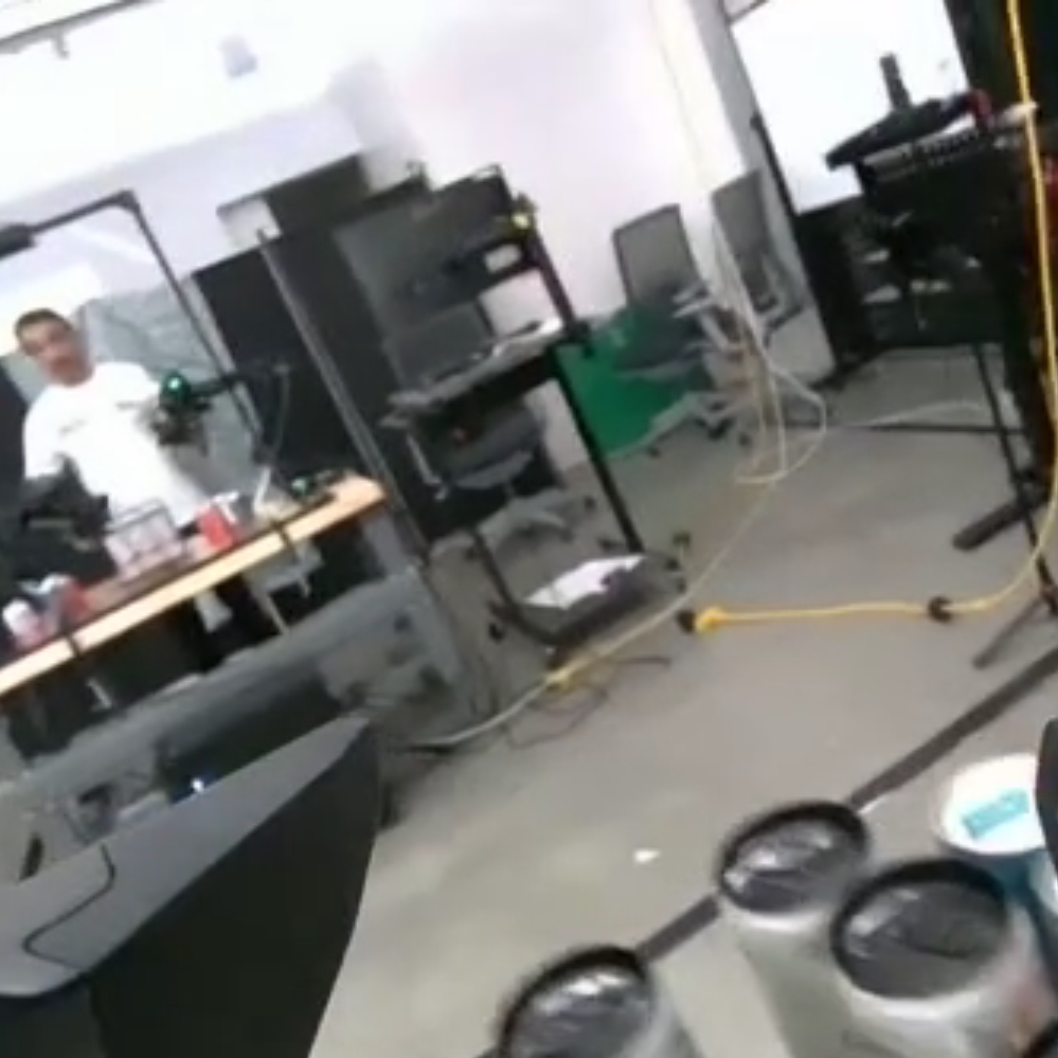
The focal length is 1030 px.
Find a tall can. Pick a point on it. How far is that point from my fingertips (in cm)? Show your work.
Where the fingertips would meet: at (702, 762), depth ~ 11.0 cm
Tall can: at (586, 1021), depth ~ 30.4 cm
Forward = object depth - fingertip depth = 30.4 - 11.0 = 19.4 cm
Right of the fingertips ~ -1.6 cm
Down from the fingertips ~ 11.1 cm
Total distance = sqrt(forward**2 + right**2 + down**2) = sqrt(19.4**2 + (-1.6)**2 + 11.1**2) = 22.4 cm
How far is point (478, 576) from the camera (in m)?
4.030
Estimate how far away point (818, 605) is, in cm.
298.1
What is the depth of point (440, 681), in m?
3.535
